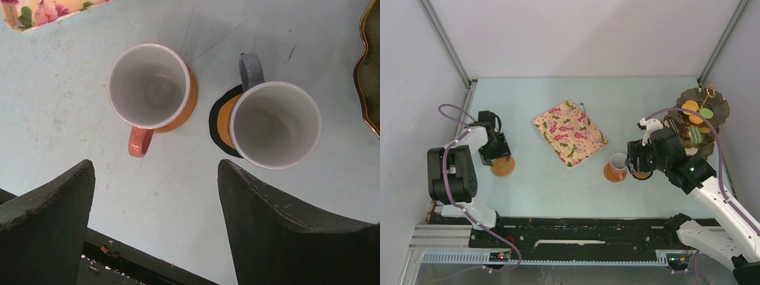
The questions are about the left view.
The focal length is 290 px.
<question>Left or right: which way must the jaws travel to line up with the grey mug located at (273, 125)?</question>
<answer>right</answer>
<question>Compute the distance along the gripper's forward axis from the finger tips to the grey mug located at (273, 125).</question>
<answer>about 0.110 metres</answer>
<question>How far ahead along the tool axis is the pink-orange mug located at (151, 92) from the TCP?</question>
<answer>about 0.150 metres</answer>
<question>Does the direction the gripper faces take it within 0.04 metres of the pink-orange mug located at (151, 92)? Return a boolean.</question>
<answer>false</answer>
